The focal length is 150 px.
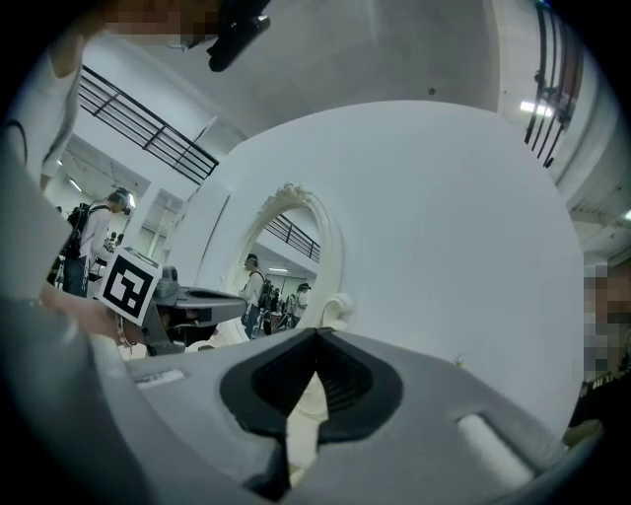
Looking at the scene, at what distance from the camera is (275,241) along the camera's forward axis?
0.653 m

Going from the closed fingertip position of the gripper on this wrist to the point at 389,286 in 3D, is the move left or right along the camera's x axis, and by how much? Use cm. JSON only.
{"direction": "right", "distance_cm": 18.6}

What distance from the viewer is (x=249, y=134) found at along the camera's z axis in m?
3.927

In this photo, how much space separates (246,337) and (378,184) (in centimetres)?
74.7

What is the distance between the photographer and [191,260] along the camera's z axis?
3.080ft

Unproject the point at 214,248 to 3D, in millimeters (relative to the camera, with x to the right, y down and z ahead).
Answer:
(-745, -29, 954)

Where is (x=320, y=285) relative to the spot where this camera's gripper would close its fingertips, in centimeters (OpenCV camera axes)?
(1.7, 3.4, 27.3)

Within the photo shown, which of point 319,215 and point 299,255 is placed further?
point 299,255

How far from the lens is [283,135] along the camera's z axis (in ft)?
4.002

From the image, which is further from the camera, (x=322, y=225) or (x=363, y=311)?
(x=322, y=225)

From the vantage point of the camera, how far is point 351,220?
1.530ft

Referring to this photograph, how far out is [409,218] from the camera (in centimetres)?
37.3

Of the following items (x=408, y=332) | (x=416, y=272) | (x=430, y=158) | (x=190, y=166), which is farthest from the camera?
(x=190, y=166)

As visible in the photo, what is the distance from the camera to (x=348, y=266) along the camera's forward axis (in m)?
0.413

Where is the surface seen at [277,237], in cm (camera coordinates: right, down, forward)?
(-17.8, -6.7, 65.4)

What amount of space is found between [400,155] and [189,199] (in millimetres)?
1785

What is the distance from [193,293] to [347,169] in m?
0.647

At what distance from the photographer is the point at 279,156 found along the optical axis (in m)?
0.998

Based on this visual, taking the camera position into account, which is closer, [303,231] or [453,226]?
[453,226]

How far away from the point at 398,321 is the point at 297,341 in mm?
308

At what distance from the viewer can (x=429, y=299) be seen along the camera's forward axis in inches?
11.09

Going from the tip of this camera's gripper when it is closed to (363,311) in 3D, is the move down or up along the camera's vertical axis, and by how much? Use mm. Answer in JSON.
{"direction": "down", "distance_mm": 95}

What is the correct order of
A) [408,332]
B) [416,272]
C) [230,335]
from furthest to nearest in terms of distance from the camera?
1. [230,335]
2. [416,272]
3. [408,332]

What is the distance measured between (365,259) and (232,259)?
0.620 meters

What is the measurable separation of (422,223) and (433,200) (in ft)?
0.285

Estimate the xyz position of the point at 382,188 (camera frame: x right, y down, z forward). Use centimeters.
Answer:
(21.8, -21.2, 45.3)

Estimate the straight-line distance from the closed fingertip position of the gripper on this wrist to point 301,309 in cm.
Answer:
34.9
